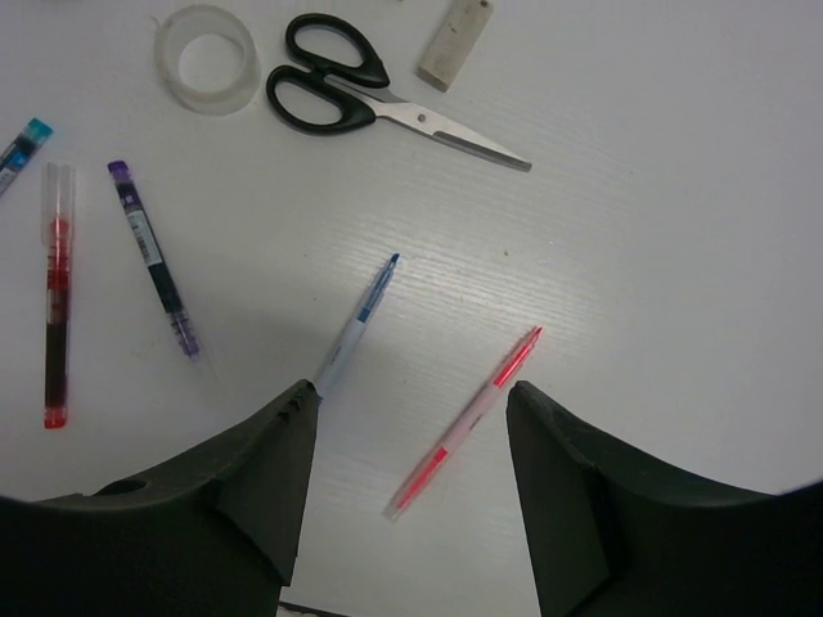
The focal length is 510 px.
I want a half-size crop that includes the tape roll at (198, 19). Which half do I discard, left or right?
A: right
B: left
A
If y coordinates were measured upward from the bottom edge of the photo, which of the red pen at (58, 176) or the tape roll at (198, 19) would have the smaller y?
A: the red pen
B: the tape roll
A
After a quarter turn clockwise of the image, which of the purple pen at (130, 199) or the tape roll at (198, 19) lies closer to the left edge?
A: the purple pen
B: the tape roll
A
In standard image pixel coordinates, would the check x(the tape roll at (198, 19)) < x(the blue pen at (350, 337)) pass?
A: no
B: yes
B
